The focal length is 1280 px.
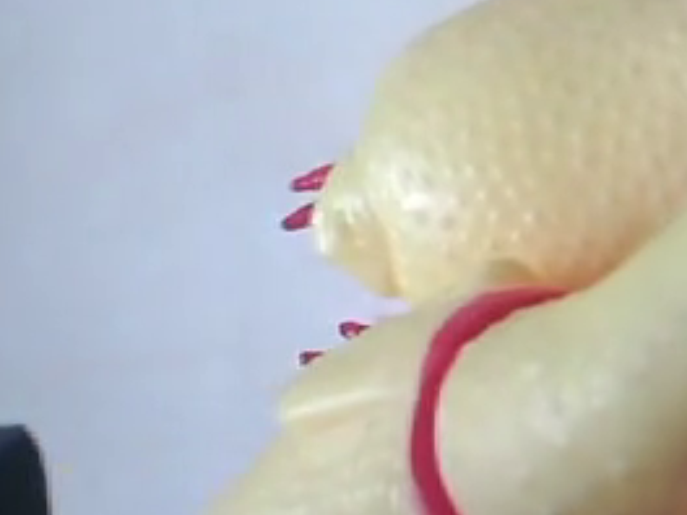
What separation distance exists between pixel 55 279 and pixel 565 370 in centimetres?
43.8

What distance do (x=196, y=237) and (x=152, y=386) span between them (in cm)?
6.7

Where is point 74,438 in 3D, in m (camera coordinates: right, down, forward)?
(-0.110, 0.074, 0.552)

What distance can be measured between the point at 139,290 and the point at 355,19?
0.167m

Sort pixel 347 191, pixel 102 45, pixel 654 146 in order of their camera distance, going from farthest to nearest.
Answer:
pixel 102 45 > pixel 347 191 > pixel 654 146

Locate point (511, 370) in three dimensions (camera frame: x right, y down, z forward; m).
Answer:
(0.020, 0.014, 0.157)

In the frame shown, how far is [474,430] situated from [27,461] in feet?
0.205

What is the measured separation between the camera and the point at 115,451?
1.707 ft

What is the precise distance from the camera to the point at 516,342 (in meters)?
0.158

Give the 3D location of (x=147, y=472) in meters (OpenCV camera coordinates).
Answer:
(-0.073, 0.080, 0.500)

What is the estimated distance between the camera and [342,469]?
194mm

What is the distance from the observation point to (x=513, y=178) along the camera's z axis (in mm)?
218

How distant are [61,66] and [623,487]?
0.441m

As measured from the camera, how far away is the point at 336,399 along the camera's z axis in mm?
202

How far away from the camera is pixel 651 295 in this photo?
0.132 metres

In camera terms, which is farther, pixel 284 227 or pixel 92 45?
pixel 92 45

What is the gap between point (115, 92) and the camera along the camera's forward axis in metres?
0.504

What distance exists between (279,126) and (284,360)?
75mm

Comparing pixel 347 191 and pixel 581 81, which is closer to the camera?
pixel 581 81

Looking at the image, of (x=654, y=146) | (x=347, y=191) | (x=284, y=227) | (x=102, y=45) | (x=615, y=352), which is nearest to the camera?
(x=615, y=352)

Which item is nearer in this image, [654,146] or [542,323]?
[542,323]

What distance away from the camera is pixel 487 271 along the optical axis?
0.223 m

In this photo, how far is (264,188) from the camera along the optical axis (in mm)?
420
